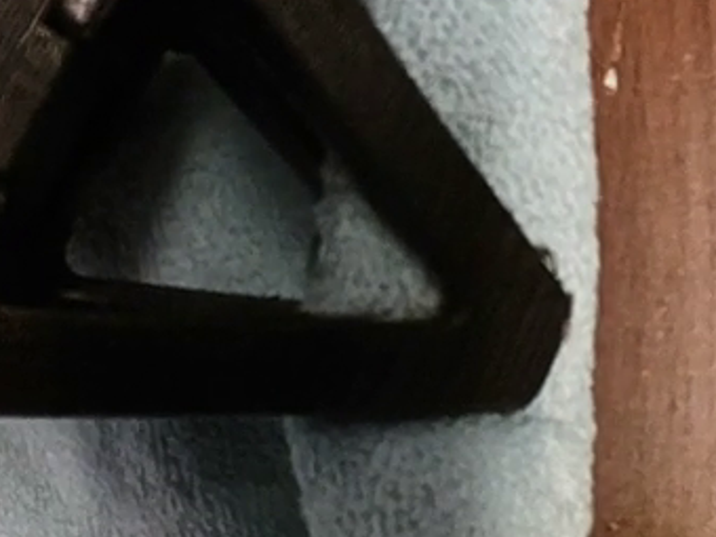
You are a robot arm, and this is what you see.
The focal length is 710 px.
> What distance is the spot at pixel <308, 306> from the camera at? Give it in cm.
around 8.5 cm
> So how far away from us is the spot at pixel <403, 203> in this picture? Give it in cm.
around 7.0 cm
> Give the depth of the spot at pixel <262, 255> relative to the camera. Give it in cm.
around 10.9 cm
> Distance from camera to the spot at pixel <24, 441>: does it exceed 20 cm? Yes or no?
no
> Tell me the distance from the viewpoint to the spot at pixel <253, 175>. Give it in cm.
around 11.1 cm
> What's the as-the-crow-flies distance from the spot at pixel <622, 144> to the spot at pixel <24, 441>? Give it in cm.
around 11.8 cm
